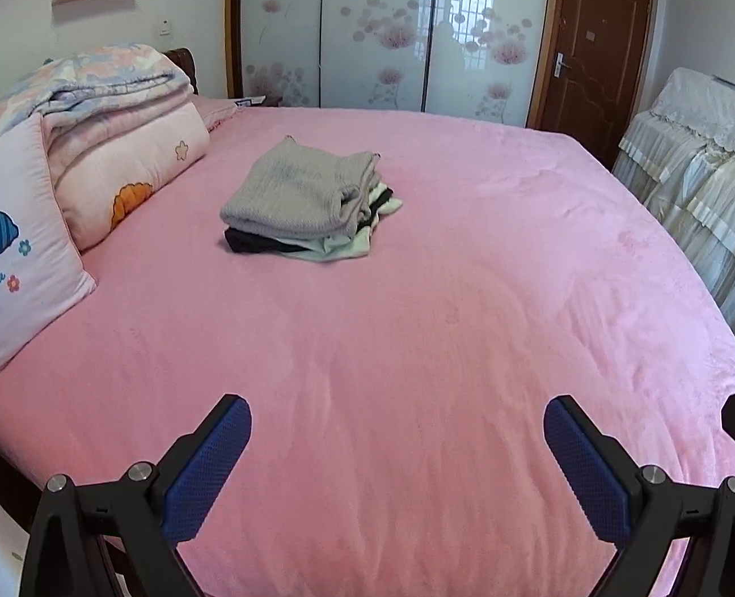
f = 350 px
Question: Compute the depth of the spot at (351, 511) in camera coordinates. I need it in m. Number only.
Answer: 0.294

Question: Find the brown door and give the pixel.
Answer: (594, 46)

